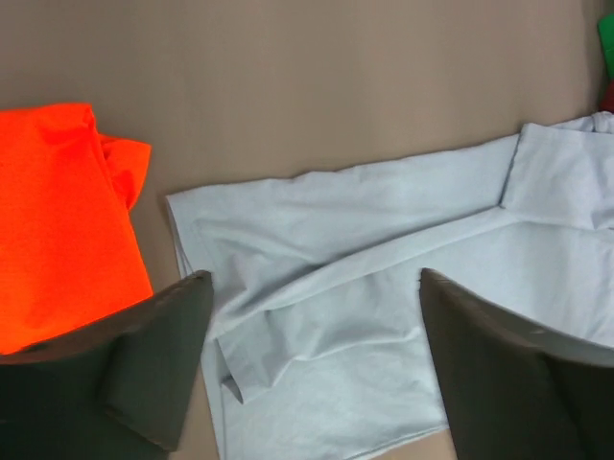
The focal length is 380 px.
Which one is closer to the lens, the spot at (293, 332) or the spot at (507, 346), in this image?
the spot at (507, 346)
Which one is closer to the lens, the spot at (357, 349) or the spot at (178, 62), in this image?
the spot at (178, 62)
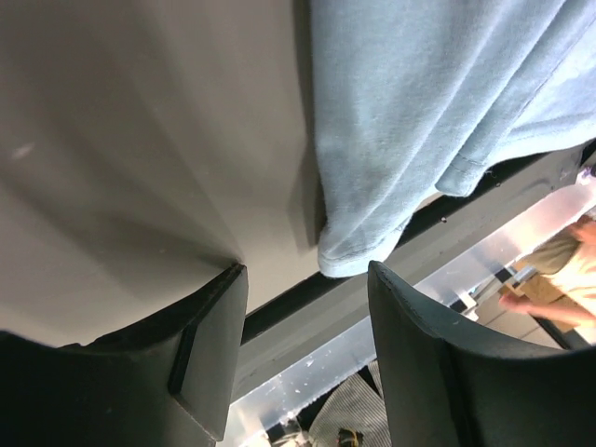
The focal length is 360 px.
Which one is closer to the lens, the spot at (354, 204) or the spot at (305, 358), in this image?
the spot at (354, 204)
Which one is closer to the lens, the spot at (254, 134) or the spot at (188, 50), in this image?
the spot at (188, 50)
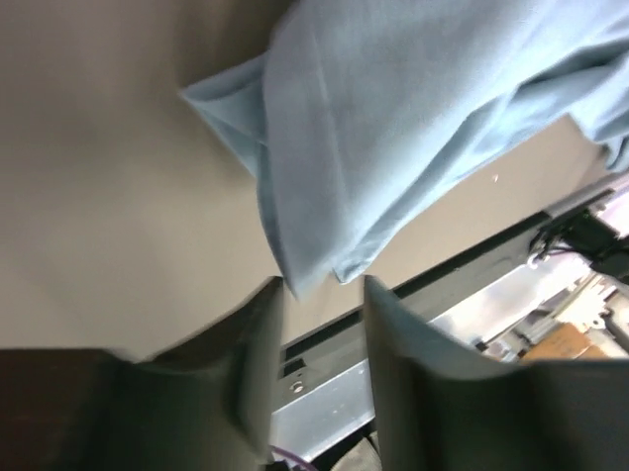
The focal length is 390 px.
Which one is closer to the lens, the spot at (235, 189) or the spot at (279, 290), in this image?
the spot at (279, 290)
Which one is closer to the lens, the spot at (521, 264) or the spot at (345, 451), in this image?
the spot at (521, 264)
